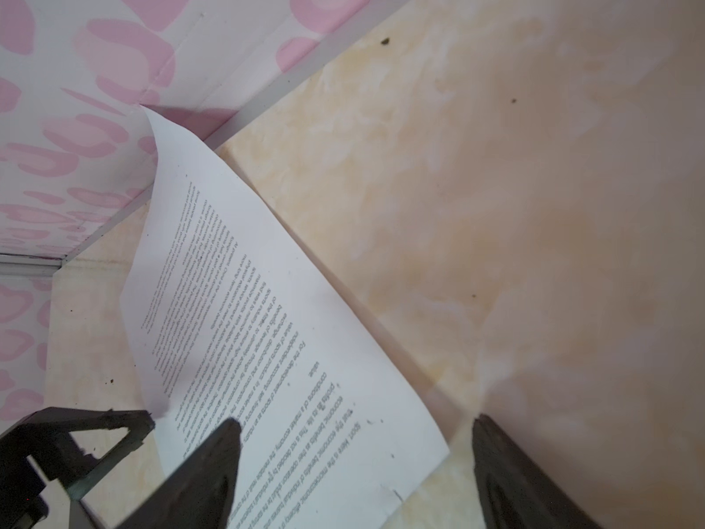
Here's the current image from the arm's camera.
Estimate the distance between the camera and the point at <446, 88>. Tell me briefly.
=> Its depth is about 11.3 cm.
Does the camera see the point at <520, 493> from a shorter distance than the point at <446, 193>?
=> yes
Can you tell if the point at <31, 63> is more than 9 cm away from the camera?
=> yes
quick q: the point at <345, 105> under 10 cm from the cam?
=> no
I want to know how far the point at <396, 22> is from the camera. Tell me briefly.
=> Roughly 12.9 cm.
How far does the point at <364, 255> lie from the point of view of this shot? Tell me briefly.
=> I'd say 13.0 cm.
